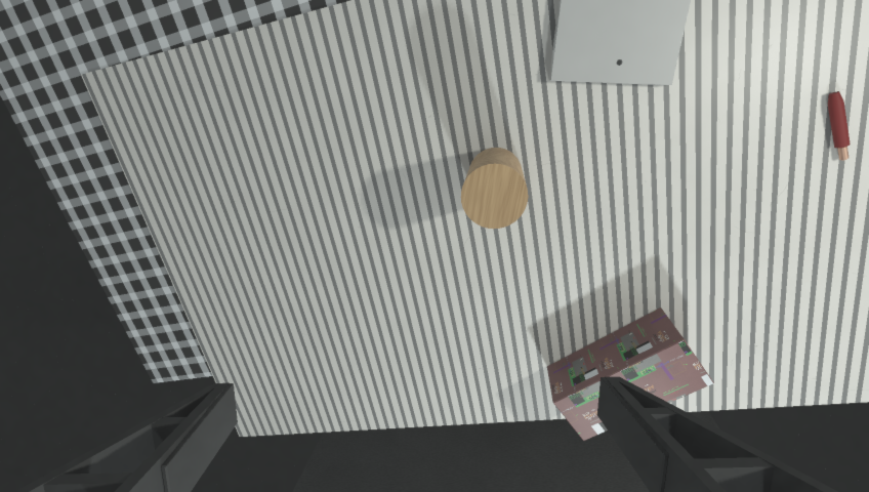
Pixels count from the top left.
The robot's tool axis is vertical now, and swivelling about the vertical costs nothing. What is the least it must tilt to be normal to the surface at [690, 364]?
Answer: Around 0°
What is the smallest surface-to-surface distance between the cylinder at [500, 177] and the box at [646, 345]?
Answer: Around 16.6 centimetres
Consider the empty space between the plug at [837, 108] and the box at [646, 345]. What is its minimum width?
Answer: Around 17.1 centimetres
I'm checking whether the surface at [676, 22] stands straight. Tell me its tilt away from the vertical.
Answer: Around 90°
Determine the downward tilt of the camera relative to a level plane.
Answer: Around 68°
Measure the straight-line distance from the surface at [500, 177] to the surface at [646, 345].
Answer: Around 20.1 centimetres
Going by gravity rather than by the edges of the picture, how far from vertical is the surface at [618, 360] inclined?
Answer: Around 0°
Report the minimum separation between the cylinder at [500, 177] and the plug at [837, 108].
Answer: Around 22.3 centimetres
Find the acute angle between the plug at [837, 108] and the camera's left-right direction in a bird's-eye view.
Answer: Around 66°
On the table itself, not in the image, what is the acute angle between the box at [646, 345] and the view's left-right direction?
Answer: Around 38°
